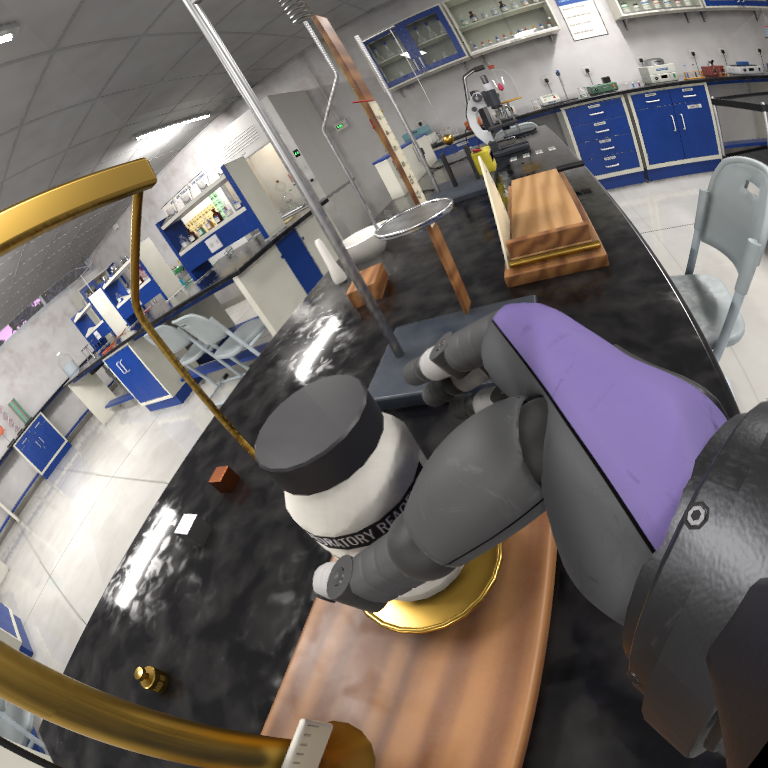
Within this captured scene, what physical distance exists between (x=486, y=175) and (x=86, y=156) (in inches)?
142.40

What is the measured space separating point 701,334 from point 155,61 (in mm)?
3102

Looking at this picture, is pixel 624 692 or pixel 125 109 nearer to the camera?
pixel 624 692

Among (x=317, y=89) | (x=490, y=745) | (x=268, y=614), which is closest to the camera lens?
(x=490, y=745)

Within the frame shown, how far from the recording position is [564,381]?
0.075 metres

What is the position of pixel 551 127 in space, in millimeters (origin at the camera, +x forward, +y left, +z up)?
(3059, -1679, 2571)

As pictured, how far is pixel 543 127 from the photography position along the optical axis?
63.48 inches

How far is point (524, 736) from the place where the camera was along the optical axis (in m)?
0.133

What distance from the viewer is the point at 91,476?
356.8cm

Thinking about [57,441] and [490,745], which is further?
[57,441]

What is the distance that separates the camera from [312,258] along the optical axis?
2.887 m

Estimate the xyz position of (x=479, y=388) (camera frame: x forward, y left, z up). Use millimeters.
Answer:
(375, -94, -4)

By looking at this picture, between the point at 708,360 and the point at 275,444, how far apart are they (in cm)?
36.0

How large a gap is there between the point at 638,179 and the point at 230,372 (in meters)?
4.291

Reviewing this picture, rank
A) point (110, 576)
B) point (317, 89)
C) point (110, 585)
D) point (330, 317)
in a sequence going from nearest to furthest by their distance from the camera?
point (110, 585) → point (330, 317) → point (110, 576) → point (317, 89)

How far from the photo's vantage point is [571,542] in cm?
6.1

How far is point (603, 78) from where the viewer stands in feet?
7.421

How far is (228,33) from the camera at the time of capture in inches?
72.77

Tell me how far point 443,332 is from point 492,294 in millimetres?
118

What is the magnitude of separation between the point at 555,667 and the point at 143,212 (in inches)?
279.12

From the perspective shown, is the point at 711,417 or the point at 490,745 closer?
the point at 711,417

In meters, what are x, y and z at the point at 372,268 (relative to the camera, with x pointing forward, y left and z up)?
(0.748, 0.023, 0.229)

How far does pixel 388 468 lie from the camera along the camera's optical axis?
16.1 cm
